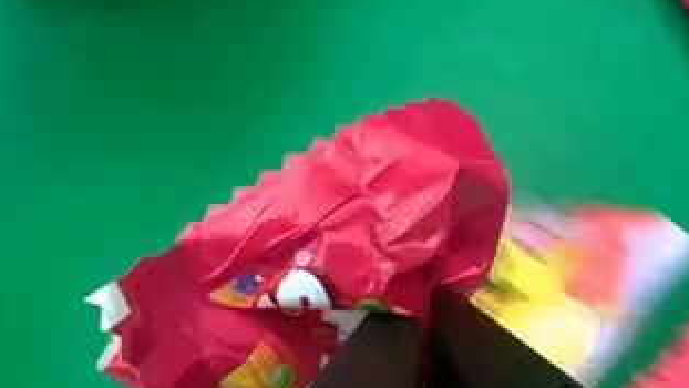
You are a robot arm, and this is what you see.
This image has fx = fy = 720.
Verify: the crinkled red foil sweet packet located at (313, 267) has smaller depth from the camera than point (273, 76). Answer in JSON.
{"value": true}

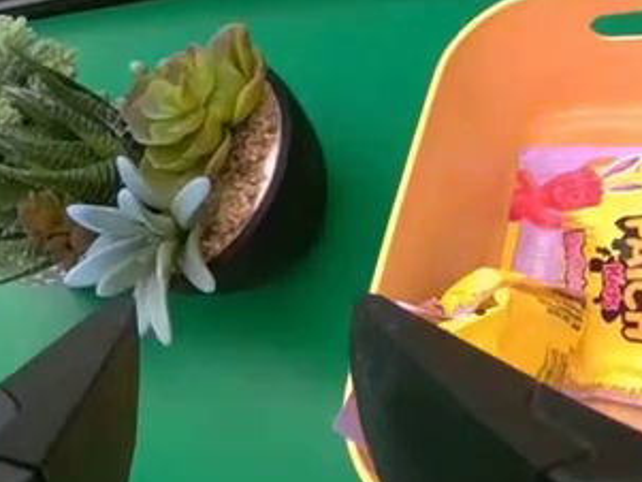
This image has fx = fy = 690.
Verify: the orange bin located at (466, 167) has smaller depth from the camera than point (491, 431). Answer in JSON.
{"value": false}

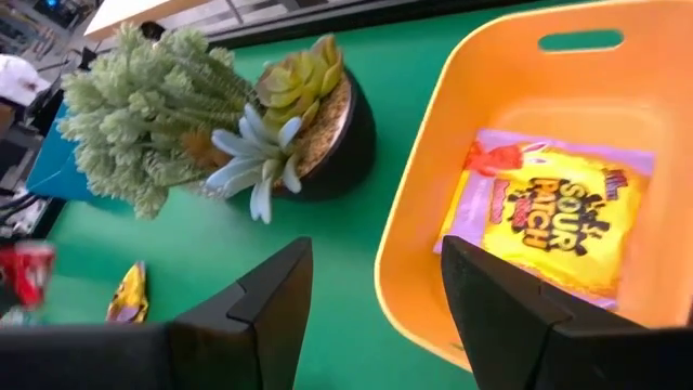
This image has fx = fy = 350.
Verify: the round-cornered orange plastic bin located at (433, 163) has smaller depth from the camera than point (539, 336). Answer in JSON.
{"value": false}

